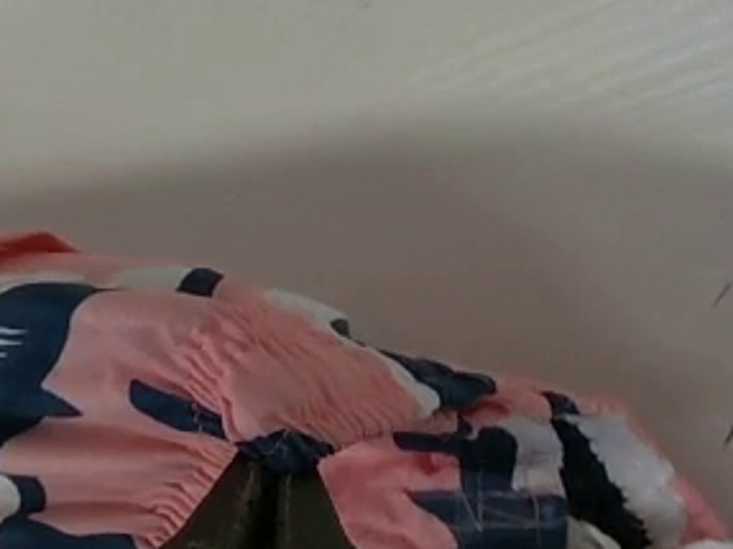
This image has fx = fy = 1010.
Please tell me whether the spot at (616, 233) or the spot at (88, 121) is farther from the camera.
spot at (88, 121)
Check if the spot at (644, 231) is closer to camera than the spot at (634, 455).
No
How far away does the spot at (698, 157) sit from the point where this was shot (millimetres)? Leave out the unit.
261
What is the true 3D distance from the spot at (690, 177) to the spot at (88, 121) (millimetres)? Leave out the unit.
236
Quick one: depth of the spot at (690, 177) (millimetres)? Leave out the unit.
263
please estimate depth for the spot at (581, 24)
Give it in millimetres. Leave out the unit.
276
